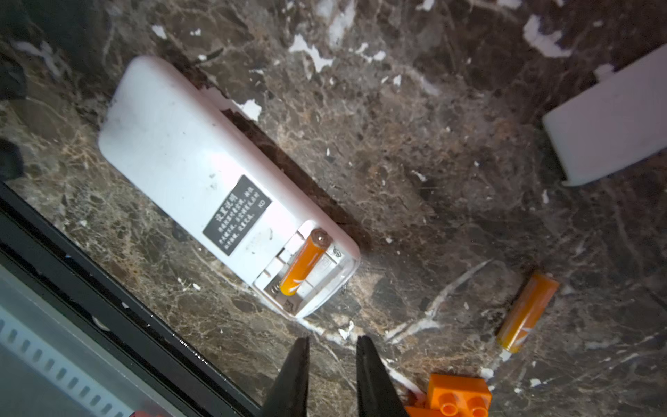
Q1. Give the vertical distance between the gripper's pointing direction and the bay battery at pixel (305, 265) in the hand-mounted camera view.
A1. up: 0.8 in

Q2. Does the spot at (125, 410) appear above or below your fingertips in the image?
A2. below

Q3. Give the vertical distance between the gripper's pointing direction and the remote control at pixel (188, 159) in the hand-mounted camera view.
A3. up: 2.4 in

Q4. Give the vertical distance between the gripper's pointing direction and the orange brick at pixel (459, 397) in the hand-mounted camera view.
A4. down: 2.4 in

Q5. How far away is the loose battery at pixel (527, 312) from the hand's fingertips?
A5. roughly 4.0 in

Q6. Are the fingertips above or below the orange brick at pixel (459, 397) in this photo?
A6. above

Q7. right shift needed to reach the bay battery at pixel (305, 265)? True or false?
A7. false

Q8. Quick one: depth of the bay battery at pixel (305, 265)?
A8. roughly 4.3 in

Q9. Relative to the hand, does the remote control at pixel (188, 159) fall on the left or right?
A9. left

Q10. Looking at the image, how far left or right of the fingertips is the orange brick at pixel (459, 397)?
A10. right: 3.0 in

